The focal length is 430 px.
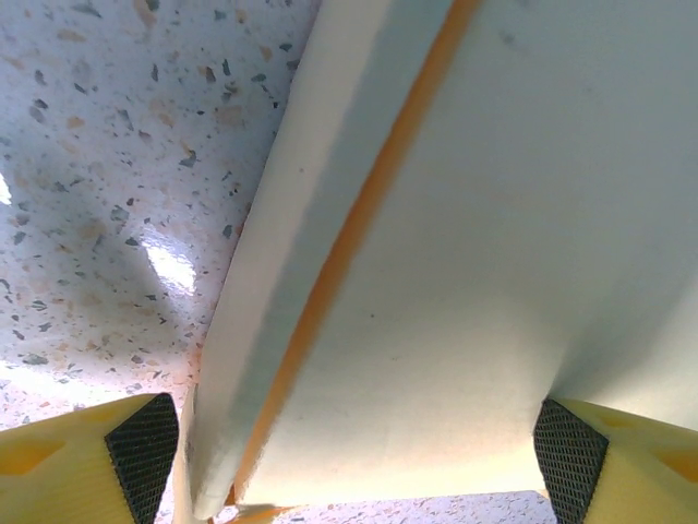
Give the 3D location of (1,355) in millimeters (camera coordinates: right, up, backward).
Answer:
(-75, -20, -91)

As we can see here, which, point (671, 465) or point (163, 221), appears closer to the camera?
point (671, 465)

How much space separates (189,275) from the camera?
3.69 inches

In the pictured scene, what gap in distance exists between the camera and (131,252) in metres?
0.087

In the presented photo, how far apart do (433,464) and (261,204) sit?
0.226ft

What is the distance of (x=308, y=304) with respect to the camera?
6.5 centimetres

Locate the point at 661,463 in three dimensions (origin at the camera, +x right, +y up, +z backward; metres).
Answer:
(0.046, -0.030, -0.062)

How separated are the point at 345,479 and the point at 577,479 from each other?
0.148 ft

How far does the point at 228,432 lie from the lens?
7.6 centimetres

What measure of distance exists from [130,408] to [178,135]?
0.052 meters

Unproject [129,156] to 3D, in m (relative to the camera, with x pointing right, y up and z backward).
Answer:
(-0.040, 0.019, -0.077)

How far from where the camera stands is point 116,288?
9.0 cm

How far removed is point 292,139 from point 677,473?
79 mm

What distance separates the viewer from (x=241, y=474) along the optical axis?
0.083 meters

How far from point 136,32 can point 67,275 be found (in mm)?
49

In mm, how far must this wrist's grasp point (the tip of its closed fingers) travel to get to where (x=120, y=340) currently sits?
57

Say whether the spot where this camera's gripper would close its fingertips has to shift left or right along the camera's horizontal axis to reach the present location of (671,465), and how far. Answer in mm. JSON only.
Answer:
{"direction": "right", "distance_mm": 48}

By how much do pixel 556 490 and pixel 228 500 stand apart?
67mm

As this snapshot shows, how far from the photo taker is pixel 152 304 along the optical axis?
0.095 m

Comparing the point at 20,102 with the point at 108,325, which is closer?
the point at 20,102

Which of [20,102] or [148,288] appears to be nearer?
[20,102]

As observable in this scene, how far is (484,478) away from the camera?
0.345 ft

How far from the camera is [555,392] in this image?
0.095 metres

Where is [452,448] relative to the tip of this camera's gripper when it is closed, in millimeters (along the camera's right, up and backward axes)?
(22, -7, -1)

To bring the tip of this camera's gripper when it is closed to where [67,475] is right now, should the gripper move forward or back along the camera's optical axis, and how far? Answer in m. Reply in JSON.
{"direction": "back", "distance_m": 0.033}
